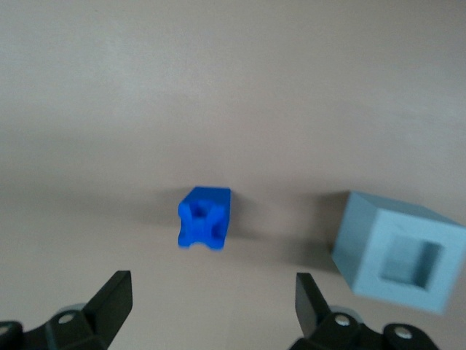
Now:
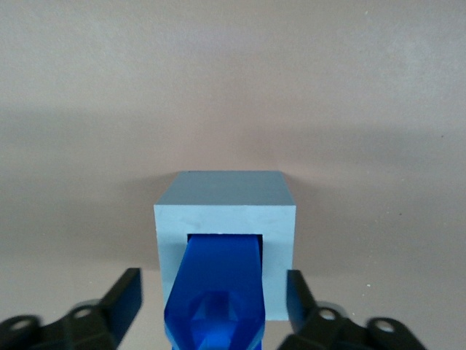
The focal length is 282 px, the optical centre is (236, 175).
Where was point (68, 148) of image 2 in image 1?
[272, 163]
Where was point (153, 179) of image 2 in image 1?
[330, 193]
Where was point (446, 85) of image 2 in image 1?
out of view
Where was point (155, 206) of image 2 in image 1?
[380, 209]
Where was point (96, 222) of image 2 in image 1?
[276, 221]
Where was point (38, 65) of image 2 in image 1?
[269, 103]
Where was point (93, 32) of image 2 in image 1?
[314, 86]
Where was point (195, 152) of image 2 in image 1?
[366, 176]
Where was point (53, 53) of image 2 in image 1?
[282, 96]
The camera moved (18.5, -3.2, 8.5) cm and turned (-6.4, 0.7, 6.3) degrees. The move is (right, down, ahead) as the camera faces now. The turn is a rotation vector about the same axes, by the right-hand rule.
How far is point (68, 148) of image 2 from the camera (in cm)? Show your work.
Match in image 1: (272, 163)
Lens distortion: small
Corrected for the turn = (272, 163) rotated by (6.4, -0.7, -6.3) degrees = (266, 128)
Shift in x = 266 − 68 = 198 px
Pixels from centre = 266 − 236 = 30 px
Depth = (focal length × move right − pixels from centre × move ahead) / shift = (282 × 18.5 − 30 × 8.5) / 198 = (5217 − 255) / 198 = 4962 / 198 = 25.1 cm
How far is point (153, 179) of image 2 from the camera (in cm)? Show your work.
Match in image 1: (330, 193)
Lens distortion: small
Corrected for the turn = (330, 193) rotated by (6.4, -0.7, -6.3) degrees = (326, 151)
Shift in x = 326 − 153 = 173 px
Pixels from centre = 326 − 236 = 90 px
Depth = (focal length × move right − pixels from centre × move ahead) / shift = (282 × 18.5 − 90 × 8.5) / 173 = (5217 − 765) / 173 = 4452 / 173 = 25.7 cm
